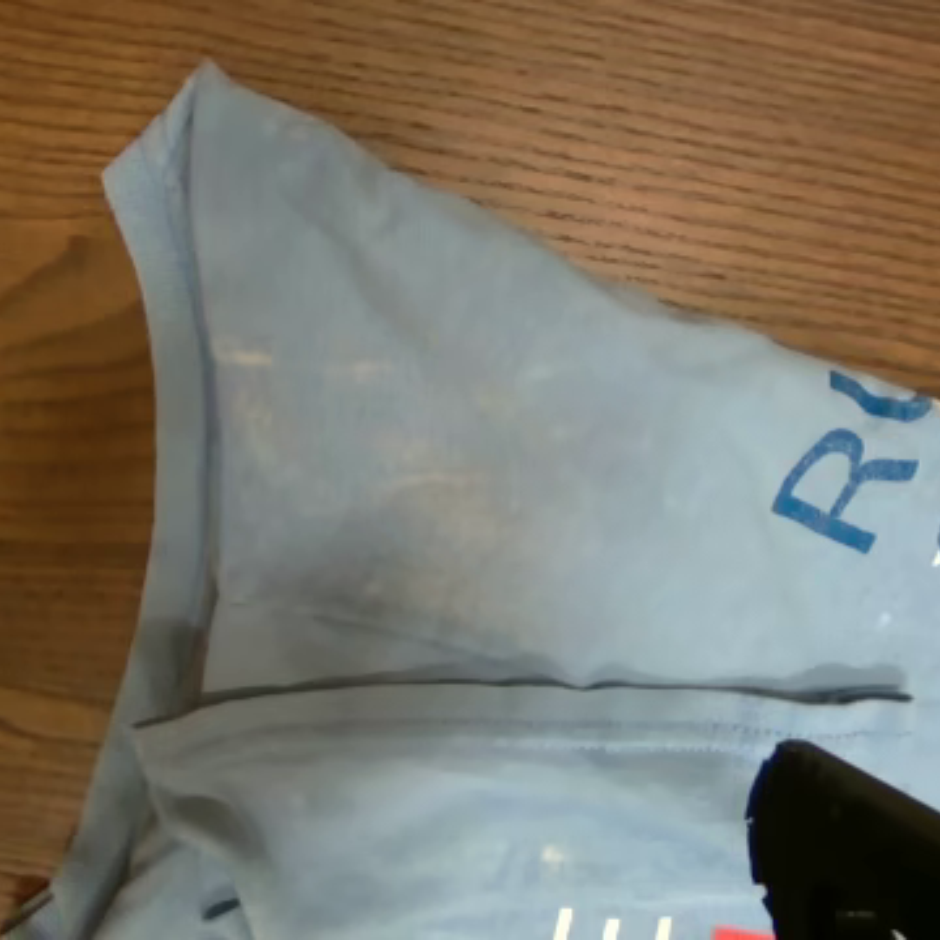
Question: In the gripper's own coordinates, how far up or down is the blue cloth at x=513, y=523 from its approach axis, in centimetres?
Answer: down 3.5 centimeters

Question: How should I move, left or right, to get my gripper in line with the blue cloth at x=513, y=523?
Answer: right

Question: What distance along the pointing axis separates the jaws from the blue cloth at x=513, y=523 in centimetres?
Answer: 11.9 centimeters

